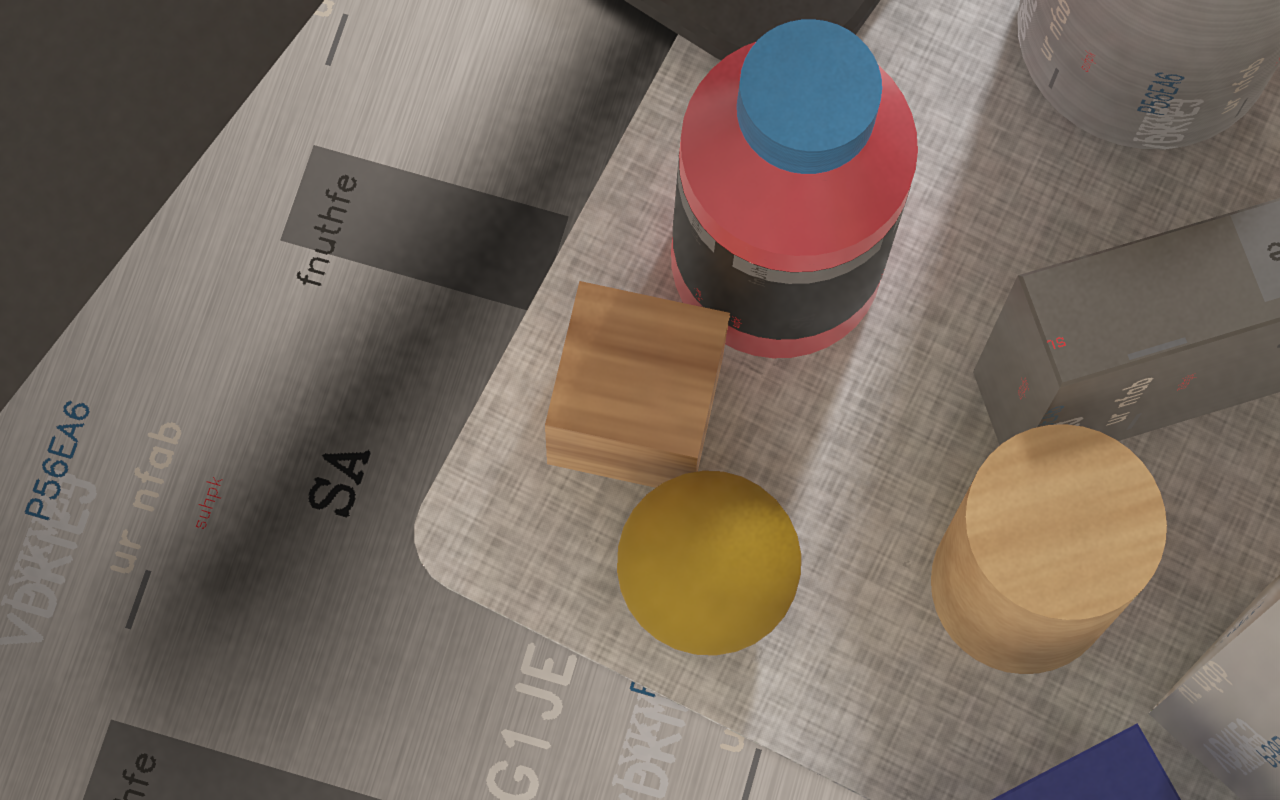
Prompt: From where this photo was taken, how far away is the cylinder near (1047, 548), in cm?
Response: 57.7 cm.

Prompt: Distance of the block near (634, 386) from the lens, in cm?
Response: 61.5 cm.

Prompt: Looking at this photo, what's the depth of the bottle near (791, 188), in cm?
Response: 57.1 cm.

